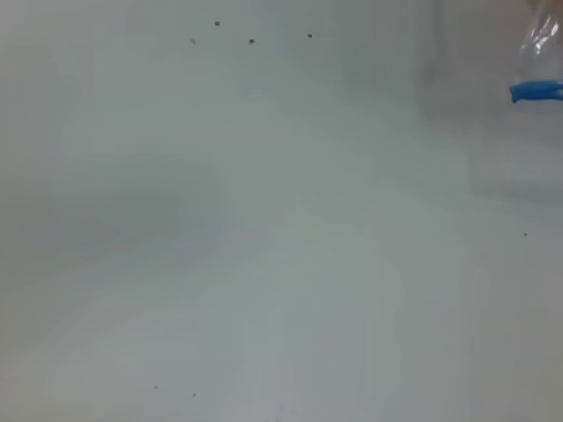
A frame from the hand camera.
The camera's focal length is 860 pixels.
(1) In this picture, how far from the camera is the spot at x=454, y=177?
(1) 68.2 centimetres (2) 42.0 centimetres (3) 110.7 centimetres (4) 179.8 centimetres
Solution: (2) 42.0 centimetres
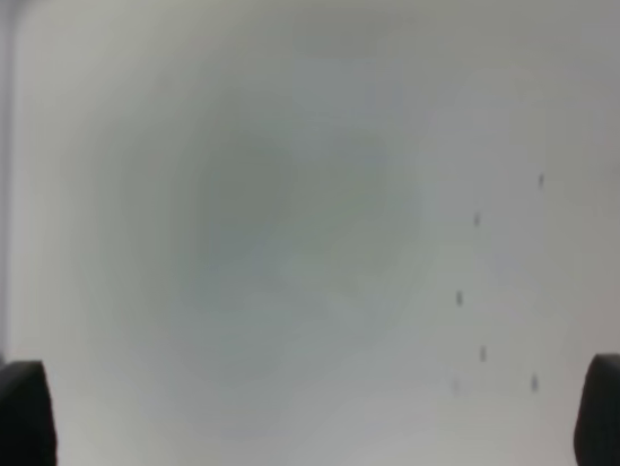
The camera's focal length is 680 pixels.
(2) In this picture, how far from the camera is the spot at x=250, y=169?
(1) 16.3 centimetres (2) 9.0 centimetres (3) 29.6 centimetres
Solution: (3) 29.6 centimetres
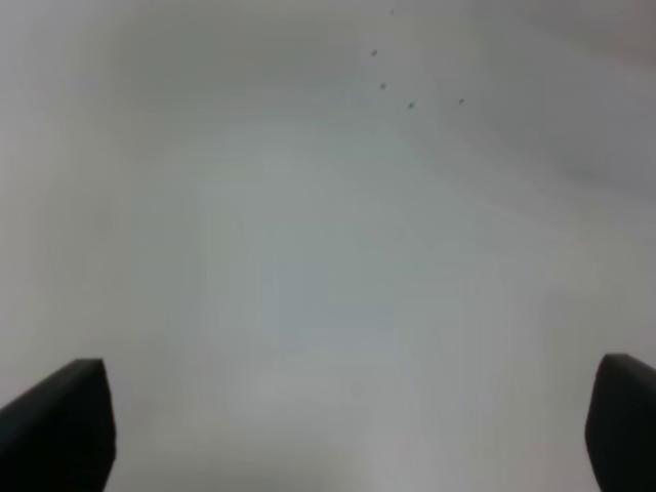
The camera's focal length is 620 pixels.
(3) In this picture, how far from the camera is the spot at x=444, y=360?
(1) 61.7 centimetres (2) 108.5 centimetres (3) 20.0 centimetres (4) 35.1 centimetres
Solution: (4) 35.1 centimetres
